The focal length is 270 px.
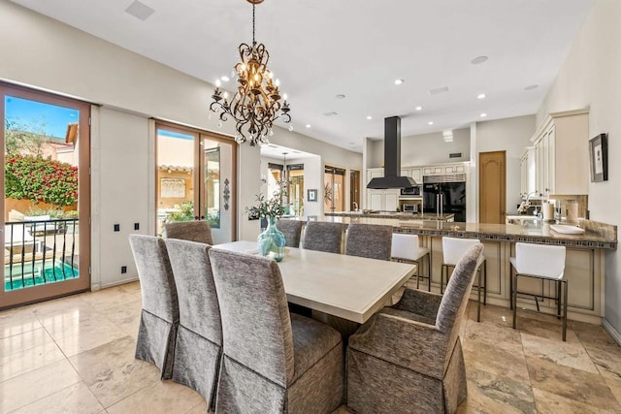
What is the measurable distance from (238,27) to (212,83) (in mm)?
1906

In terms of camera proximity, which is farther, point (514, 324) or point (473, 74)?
point (473, 74)

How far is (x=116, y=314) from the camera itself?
2.95 m

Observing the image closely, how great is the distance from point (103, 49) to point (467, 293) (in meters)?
4.80

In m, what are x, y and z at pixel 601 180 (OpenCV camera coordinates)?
(2.90, -0.26, 2.68)

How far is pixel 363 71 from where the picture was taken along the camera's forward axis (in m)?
4.18

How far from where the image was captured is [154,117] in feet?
13.5

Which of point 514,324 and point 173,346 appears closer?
point 173,346

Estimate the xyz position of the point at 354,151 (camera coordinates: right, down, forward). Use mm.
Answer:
(1731, -2169, 10539)

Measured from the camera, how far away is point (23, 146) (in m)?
3.14

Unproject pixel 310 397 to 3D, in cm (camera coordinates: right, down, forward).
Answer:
(0, 100, 141)

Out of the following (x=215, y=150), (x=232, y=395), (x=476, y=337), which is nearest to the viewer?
(x=232, y=395)

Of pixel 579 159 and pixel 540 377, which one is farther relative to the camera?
pixel 579 159

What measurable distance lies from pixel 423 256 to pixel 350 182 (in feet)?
23.3

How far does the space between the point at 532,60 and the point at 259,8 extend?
12.7 ft

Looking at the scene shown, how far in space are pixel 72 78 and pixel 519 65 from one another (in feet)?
19.9

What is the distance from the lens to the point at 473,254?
138 cm

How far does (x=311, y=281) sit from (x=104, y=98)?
149 inches

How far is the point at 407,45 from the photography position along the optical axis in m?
3.48

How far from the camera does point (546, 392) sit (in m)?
1.76

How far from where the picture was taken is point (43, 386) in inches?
72.4

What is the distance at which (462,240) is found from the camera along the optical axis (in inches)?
111

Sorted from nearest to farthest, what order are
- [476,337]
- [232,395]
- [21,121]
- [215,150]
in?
[232,395]
[476,337]
[21,121]
[215,150]
